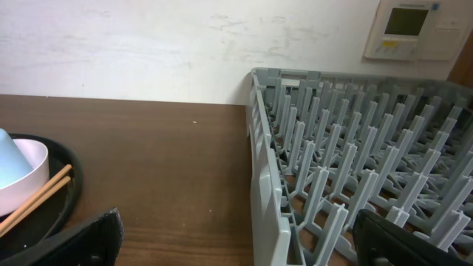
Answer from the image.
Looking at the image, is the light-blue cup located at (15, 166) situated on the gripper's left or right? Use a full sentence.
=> To reach the light-blue cup located at (15, 166), the hand has to go left.
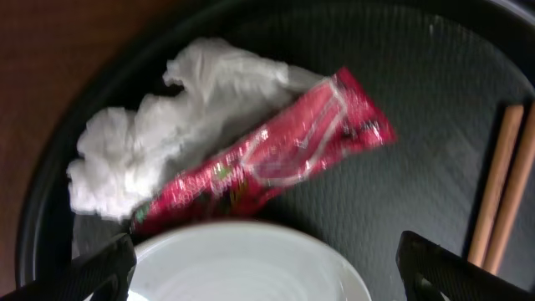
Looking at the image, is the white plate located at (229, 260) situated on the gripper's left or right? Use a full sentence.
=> To reach the white plate located at (229, 260), the hand has to go left.
